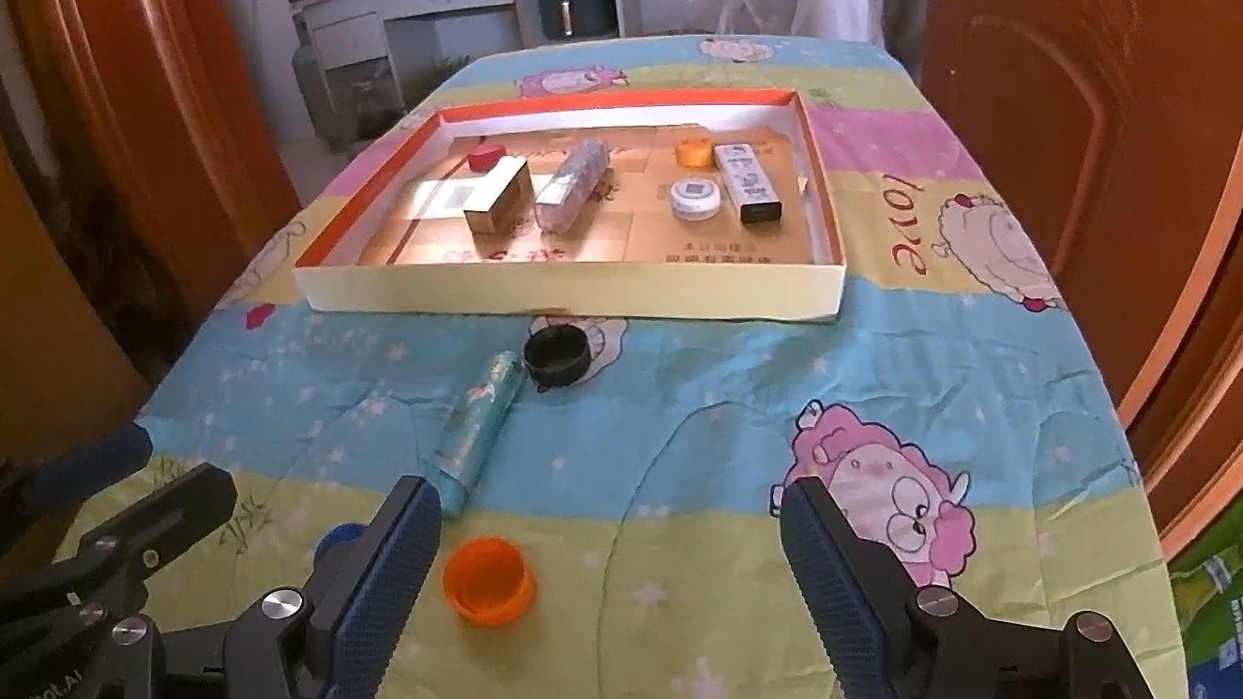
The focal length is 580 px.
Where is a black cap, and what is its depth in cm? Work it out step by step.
Position in the image: (557, 355)
Endpoints: (524, 363), (591, 347)
Size in pixels = √((591 - 524)² + (363 - 347)²) = 69 px
Physical size ≈ 3.1 cm
Depth = focal length · physical size / size in pixels = 580 · 3.1 / 69 = 26.1 cm
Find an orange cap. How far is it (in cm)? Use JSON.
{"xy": [490, 580], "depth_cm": 18.3}
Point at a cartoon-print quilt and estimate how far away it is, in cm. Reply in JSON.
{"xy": [720, 440], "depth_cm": 22.2}
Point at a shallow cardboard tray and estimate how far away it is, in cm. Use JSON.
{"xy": [569, 290], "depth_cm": 27.5}
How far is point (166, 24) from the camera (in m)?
0.262
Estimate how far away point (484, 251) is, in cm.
33.8
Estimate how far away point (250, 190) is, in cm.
37.6
